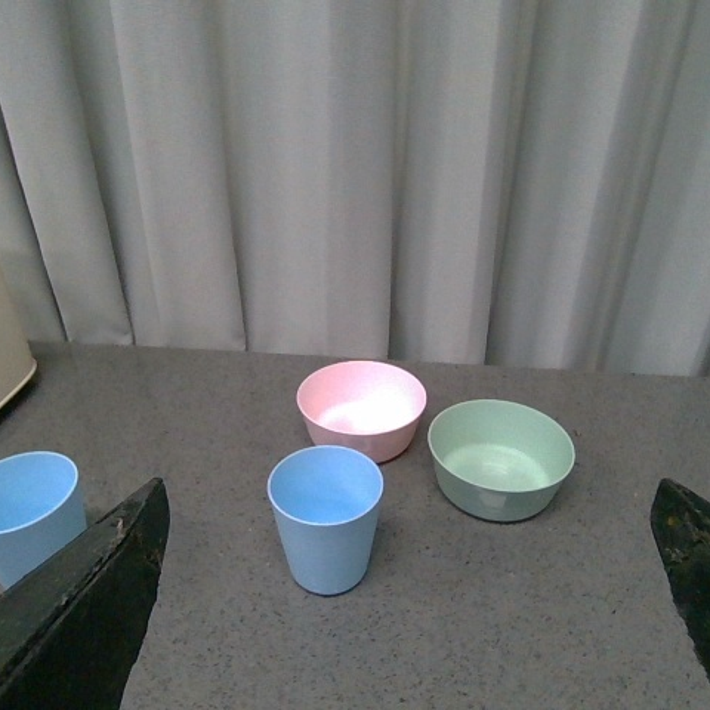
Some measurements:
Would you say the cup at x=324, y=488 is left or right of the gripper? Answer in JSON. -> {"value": "left"}
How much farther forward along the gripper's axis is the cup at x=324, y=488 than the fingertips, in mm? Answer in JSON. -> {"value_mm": 254}
